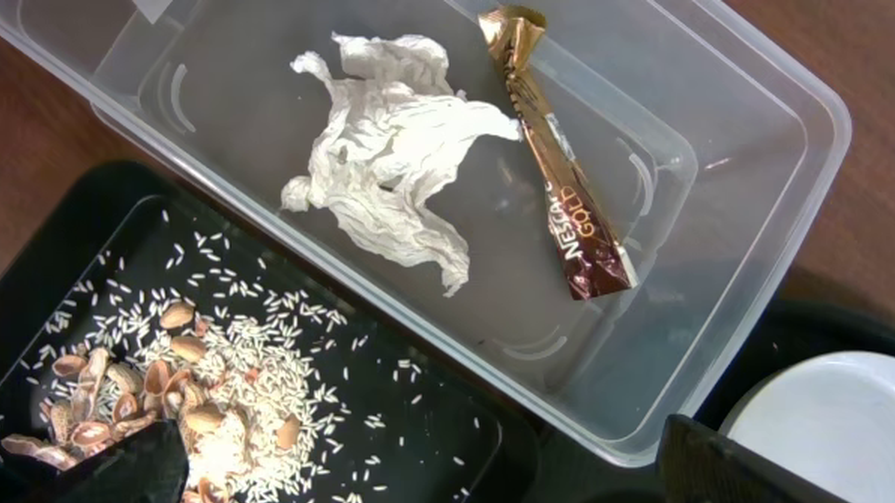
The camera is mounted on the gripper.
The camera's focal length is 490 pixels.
Do you need to move left to be aligned with the brown snack wrapper? (Y/N) N
How much approach distance remains between the fingertips and the shallow black tray at (105,227) (cm)? 17.9 cm
Lateral shift needed to align the end effector with the white tissue (cm)? 1.7 cm to the left
Is the shallow black tray at (105,227) sitting left or right of the fingertips? left
Homework: in the wrist camera image, how far above or below the gripper axis is the white tissue (cm)? 2.2 cm up
